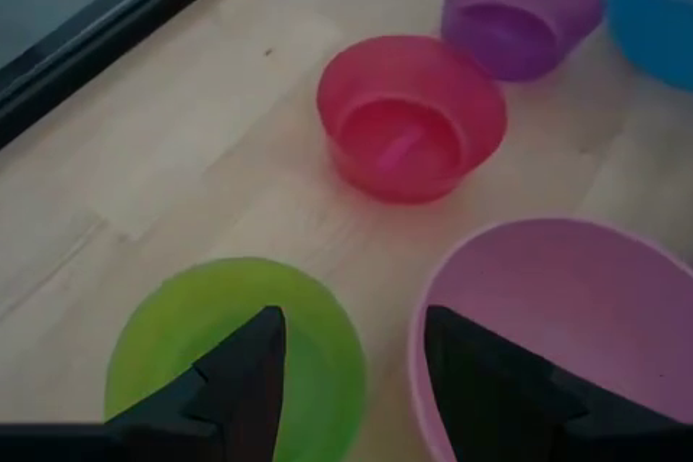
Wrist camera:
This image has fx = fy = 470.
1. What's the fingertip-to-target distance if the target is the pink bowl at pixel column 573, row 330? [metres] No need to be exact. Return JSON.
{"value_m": 0.21}
